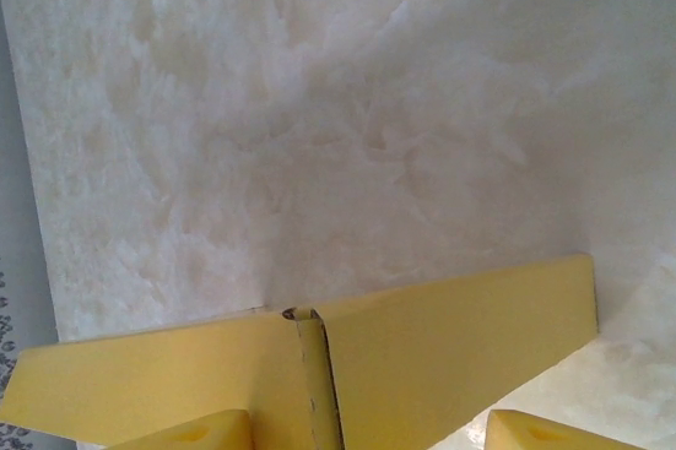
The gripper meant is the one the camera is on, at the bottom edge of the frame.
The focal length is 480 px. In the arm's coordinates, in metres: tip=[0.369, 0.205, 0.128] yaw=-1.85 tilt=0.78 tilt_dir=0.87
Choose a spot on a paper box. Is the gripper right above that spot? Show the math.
Paper box: pixel (454, 343)
Where the gripper would land: (371, 433)
Error right in the picture ~ 0.003 m
Error up in the picture ~ 0.012 m
Picture right, in the arm's axes = (cos(yaw), sin(yaw)) = (cos(-1.85), sin(-1.85)) = (-0.276, -0.961)
Picture up, in the arm's axes = (-sin(yaw), cos(yaw)) = (0.961, -0.276)
Move = error right * picture right + error up * picture up = 0.003 * (-0.276, -0.961) + 0.012 * (0.961, -0.276) = (0.011, -0.006) m
Target = tip + move = (0.369, 0.205) + (0.011, -0.006) = (0.380, 0.199) m
Length of the move = sqrt(0.011**2 + (-0.006)**2) = 0.013 m
Lined up (within 0.02 m)? 0.013 < 0.02, so yes
